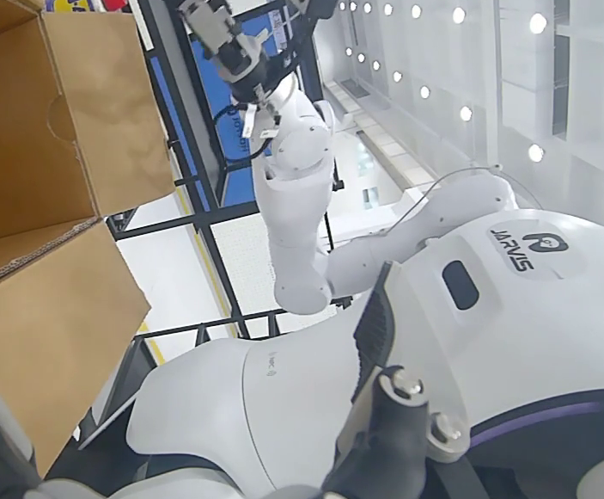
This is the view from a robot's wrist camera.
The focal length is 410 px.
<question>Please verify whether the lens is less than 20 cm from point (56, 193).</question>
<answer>nope</answer>
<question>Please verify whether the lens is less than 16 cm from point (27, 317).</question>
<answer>nope</answer>
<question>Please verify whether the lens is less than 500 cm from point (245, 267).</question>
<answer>yep</answer>
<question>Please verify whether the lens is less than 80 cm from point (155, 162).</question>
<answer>yep</answer>
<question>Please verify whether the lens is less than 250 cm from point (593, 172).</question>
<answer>nope</answer>
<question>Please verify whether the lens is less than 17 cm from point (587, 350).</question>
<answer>nope</answer>
